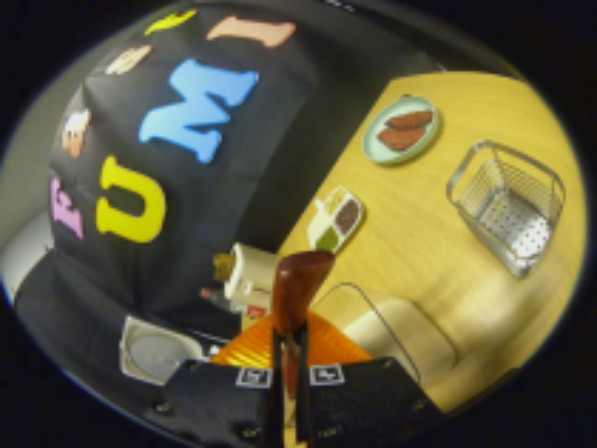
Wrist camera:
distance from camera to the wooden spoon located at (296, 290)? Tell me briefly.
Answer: Somewhere near 0.090 m.
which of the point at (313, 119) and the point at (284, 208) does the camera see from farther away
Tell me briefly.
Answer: The point at (284, 208) is more distant.
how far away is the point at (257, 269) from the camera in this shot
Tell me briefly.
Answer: Roughly 0.430 m from the viewpoint.
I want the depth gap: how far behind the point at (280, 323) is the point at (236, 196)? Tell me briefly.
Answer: Just about 0.468 m.
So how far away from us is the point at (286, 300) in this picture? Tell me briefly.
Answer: The point at (286, 300) sits about 0.093 m away.
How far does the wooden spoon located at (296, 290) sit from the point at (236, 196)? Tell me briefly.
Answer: Approximately 0.529 m.
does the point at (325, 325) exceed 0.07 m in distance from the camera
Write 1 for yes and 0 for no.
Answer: 1
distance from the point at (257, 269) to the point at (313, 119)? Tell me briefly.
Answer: roughly 0.463 m
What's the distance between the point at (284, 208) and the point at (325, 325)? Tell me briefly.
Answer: Best guess: 0.516 m.
